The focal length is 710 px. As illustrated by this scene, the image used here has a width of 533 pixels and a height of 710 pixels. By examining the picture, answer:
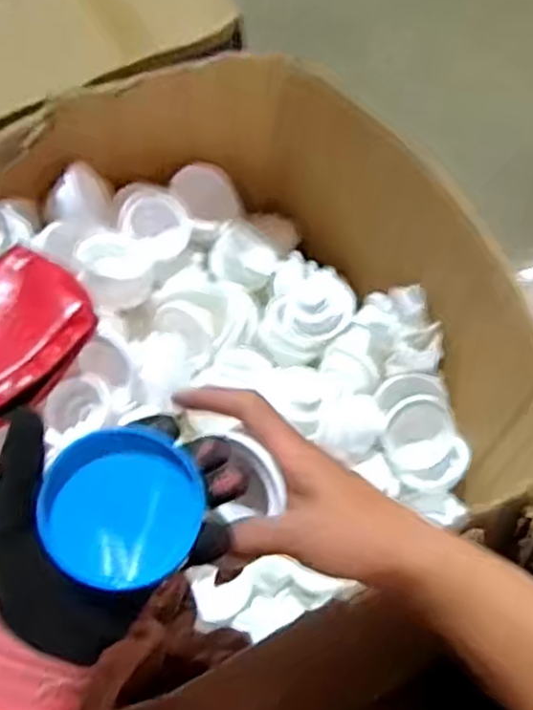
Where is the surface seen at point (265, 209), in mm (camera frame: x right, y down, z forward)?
(0, -168, 902)

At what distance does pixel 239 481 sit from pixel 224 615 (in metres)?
0.296

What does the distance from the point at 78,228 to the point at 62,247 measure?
3.4cm

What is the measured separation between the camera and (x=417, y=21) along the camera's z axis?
1524 millimetres

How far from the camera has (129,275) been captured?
2.522 feet

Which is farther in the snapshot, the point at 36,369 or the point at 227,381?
the point at 227,381

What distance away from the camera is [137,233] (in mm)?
802

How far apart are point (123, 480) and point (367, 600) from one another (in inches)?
8.42

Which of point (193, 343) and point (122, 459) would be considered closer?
point (122, 459)

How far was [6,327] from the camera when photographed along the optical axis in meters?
0.654

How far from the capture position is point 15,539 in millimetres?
343

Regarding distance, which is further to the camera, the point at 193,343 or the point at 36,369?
the point at 193,343

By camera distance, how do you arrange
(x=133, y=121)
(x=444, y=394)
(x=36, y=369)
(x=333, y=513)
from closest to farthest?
(x=333, y=513) < (x=36, y=369) < (x=444, y=394) < (x=133, y=121)

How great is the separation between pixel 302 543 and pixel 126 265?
1.597 ft

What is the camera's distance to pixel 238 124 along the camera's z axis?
0.837m

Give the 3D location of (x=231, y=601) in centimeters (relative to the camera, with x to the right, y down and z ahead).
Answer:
(-3.2, 22.3, 61.5)

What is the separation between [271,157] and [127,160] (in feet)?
0.531

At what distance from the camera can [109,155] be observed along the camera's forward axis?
798mm

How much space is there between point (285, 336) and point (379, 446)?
0.586 feet

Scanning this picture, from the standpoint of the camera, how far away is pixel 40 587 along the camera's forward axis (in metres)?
0.344

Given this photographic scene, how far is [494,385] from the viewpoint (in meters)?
0.657

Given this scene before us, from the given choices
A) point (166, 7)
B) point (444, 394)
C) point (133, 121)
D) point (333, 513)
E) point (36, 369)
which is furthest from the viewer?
point (166, 7)

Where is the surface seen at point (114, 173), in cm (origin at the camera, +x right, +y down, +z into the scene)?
(-16.2, -18.7, 81.2)
